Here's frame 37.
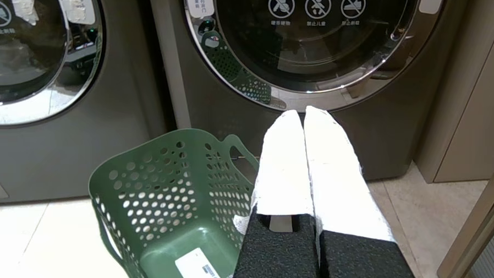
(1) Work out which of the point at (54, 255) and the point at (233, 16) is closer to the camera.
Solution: The point at (233, 16) is the nearer one.
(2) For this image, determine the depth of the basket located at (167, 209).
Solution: Roughly 877 millimetres from the viewpoint.
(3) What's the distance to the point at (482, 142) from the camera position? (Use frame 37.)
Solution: Estimated at 905 millimetres.
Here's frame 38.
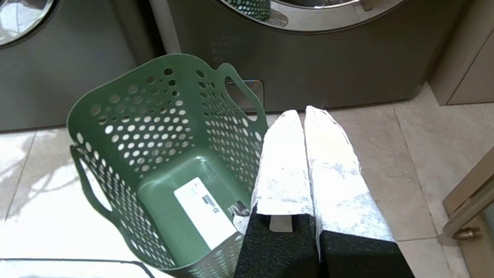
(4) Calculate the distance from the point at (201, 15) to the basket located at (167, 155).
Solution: It comes to 339 millimetres.
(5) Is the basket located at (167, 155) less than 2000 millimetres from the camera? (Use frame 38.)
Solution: Yep.
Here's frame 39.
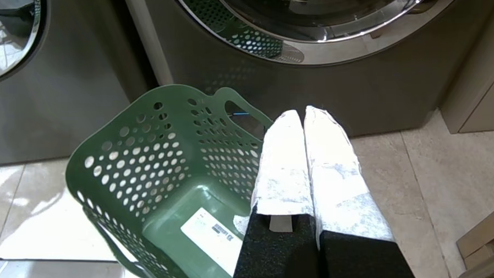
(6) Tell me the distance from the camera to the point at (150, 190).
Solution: The camera is 775 millimetres from the point at (150, 190).
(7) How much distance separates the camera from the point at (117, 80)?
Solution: Approximately 726 millimetres.
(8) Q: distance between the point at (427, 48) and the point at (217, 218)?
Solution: I get 568 millimetres.
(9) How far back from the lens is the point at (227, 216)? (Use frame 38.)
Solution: Looks like 810 millimetres.
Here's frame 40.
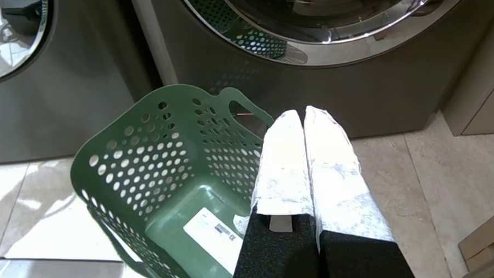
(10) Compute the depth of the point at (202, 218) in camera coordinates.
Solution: About 819 millimetres.
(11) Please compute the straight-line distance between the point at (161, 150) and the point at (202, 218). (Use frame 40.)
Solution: I'd say 193 millimetres.
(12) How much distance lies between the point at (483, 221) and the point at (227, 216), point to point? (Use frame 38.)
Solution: 528 millimetres or so.
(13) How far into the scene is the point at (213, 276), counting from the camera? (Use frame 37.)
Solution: Its depth is about 847 millimetres.
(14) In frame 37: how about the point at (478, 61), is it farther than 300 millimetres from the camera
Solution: Yep.
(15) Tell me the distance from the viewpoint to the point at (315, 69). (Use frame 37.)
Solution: Around 781 millimetres.
